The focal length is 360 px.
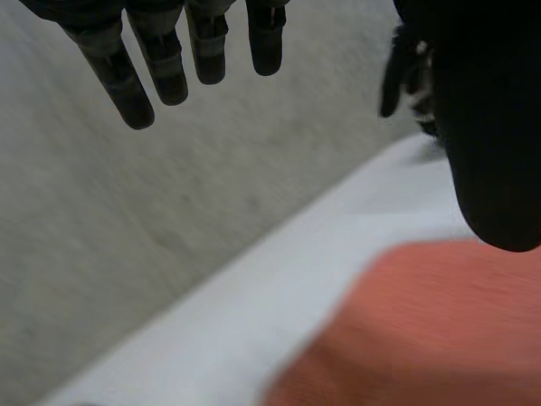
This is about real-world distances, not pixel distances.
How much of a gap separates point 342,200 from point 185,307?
13.40 inches

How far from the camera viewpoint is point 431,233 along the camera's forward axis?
372 mm

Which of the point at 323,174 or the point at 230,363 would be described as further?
the point at 323,174

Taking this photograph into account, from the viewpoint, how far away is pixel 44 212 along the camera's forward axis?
1.813 ft

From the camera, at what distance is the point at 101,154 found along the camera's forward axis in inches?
23.46

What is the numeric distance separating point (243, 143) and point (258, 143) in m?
0.03

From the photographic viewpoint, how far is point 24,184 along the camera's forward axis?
0.54 meters

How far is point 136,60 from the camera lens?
0.63 meters

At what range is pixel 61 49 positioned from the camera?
1.902 feet

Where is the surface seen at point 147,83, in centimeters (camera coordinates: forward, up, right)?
(63.6, 21.4, -22.0)

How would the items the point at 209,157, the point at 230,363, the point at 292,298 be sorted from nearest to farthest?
the point at 230,363 → the point at 292,298 → the point at 209,157

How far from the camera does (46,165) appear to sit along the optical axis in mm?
558

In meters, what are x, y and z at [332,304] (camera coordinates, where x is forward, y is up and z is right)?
(0.347, -0.100, 0.061)

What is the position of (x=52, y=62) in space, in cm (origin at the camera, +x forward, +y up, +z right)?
(57.2, 22.5, -35.1)

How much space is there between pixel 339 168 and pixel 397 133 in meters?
0.22

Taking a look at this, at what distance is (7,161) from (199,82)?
1.123 feet

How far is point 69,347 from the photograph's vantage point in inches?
21.79

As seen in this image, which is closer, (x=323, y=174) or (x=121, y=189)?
(x=121, y=189)

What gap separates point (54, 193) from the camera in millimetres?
560

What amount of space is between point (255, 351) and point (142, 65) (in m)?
0.53

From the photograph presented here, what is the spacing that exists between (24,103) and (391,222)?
0.57m

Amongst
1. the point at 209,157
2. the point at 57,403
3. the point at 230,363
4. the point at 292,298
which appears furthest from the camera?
the point at 209,157
